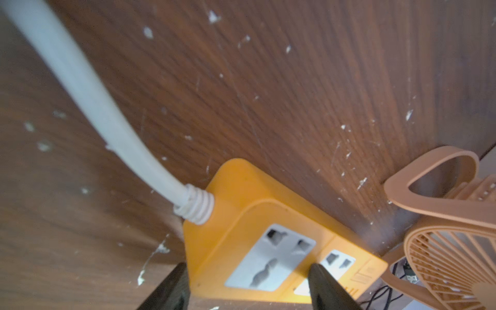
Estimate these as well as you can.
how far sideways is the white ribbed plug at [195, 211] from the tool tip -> Left by 1.9 centimetres
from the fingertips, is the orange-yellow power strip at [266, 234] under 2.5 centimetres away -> No
